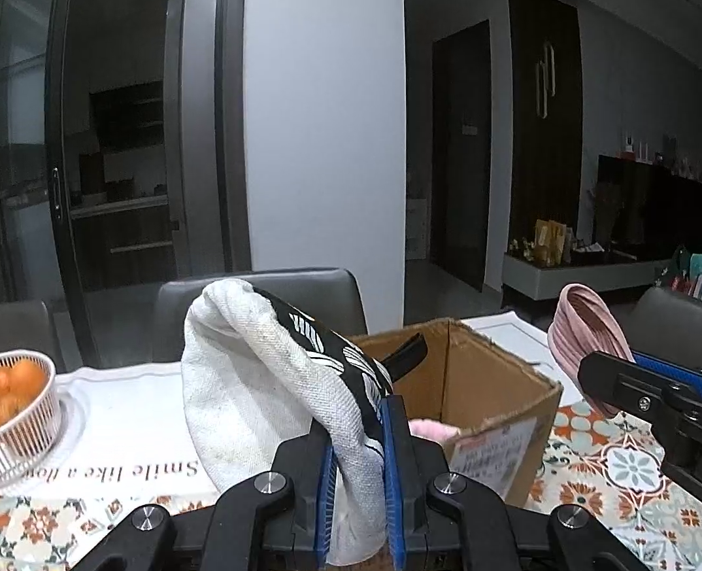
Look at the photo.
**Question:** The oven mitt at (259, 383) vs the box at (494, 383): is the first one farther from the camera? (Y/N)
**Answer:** N

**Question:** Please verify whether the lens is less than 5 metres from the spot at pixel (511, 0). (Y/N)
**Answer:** Y

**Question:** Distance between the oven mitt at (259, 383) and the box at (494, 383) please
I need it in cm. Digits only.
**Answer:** 25.5

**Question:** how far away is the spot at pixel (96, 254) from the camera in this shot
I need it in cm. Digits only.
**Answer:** 287.7

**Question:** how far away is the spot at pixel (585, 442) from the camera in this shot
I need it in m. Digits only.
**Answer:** 0.387

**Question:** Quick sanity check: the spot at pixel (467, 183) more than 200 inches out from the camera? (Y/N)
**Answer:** N

